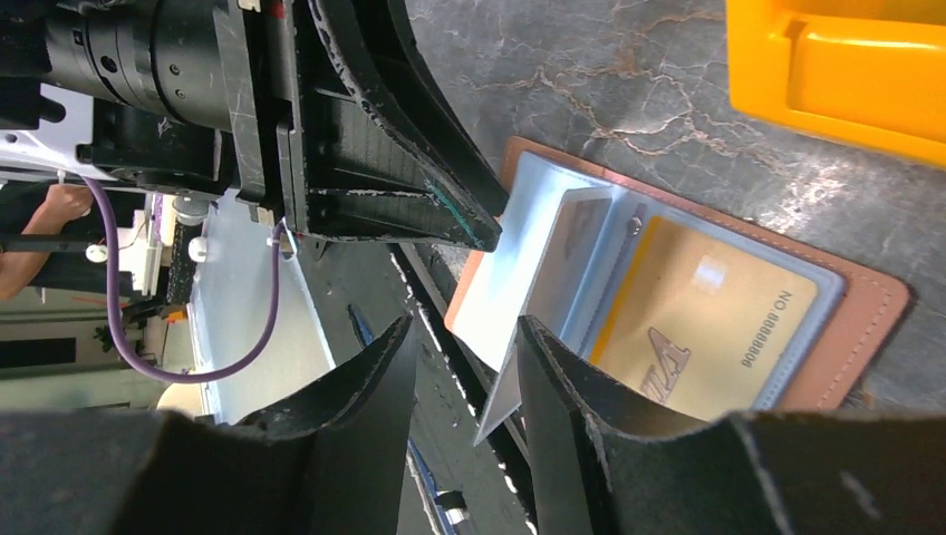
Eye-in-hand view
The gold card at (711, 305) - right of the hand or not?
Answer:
Yes
